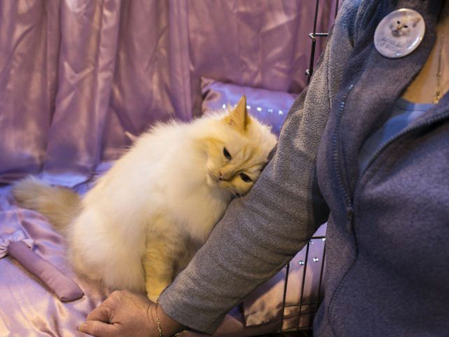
> 2.4 centimetres of clearance, enough for the round pin badge at [399, 33]? Write 1 for yes and 0 for no.
0
> In this picture, how far from the camera is the round pin badge at [399, 33]? No need to be exact. Answer in a sentence.
The round pin badge at [399, 33] sits about 72 centimetres away.
